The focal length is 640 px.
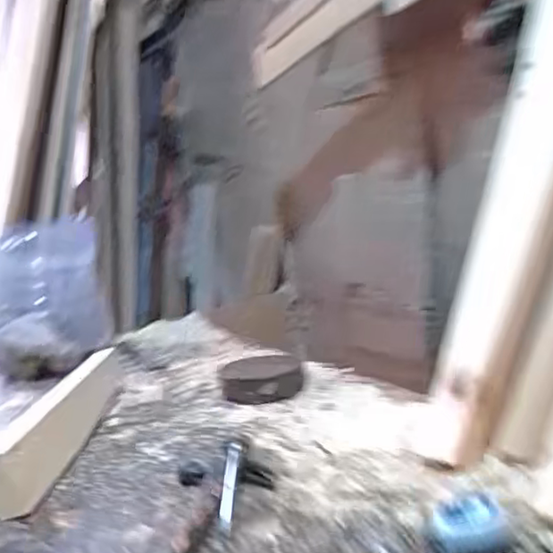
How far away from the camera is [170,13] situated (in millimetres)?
1958

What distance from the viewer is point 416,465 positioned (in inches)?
25.75

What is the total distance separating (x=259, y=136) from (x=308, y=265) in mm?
362

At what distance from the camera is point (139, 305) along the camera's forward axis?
2.104 meters

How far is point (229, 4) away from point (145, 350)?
89.6cm

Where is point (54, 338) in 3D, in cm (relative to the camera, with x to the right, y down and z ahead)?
(-41.4, 11.7, 119.0)

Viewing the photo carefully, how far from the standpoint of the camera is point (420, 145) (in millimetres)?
1251

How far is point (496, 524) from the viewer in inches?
18.08

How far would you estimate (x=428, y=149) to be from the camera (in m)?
1.236

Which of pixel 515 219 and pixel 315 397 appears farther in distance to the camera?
pixel 315 397

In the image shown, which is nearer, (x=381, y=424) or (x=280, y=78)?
(x=381, y=424)

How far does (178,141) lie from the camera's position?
2035mm

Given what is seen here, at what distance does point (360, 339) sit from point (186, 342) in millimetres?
405

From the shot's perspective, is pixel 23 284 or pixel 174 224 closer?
pixel 23 284

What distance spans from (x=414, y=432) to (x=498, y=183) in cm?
29.5

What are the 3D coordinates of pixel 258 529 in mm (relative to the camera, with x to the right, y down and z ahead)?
(-16, 227, 552)

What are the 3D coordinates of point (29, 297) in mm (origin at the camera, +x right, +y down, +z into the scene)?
(-461, 41, 1203)

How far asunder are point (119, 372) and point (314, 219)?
72.3 cm

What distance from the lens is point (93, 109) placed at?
99.09 inches

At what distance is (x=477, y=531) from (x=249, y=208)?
1504 millimetres

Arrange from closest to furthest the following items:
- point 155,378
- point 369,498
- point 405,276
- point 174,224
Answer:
point 369,498 → point 155,378 → point 405,276 → point 174,224

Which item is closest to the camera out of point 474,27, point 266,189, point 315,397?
point 315,397

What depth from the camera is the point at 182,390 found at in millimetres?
1033
